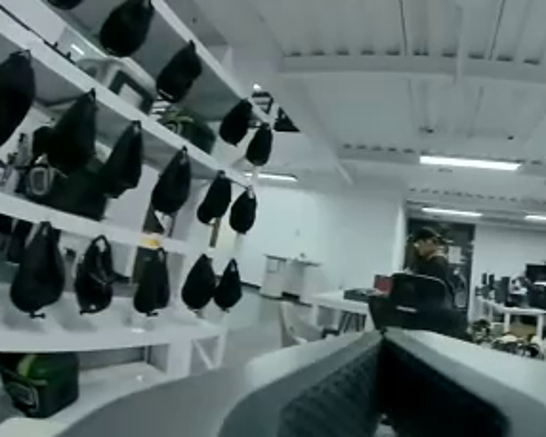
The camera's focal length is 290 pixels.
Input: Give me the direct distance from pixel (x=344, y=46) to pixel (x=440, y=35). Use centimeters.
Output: 86cm.
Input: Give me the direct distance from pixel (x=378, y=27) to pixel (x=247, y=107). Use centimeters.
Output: 137cm.
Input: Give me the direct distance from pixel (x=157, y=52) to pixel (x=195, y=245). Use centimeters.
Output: 93cm.
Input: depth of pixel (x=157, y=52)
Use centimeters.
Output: 131cm.
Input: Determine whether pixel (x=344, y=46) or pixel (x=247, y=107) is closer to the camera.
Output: Pixel (x=247, y=107).
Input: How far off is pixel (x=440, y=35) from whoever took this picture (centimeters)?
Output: 169cm.
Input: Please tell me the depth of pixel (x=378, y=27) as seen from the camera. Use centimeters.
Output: 189cm.
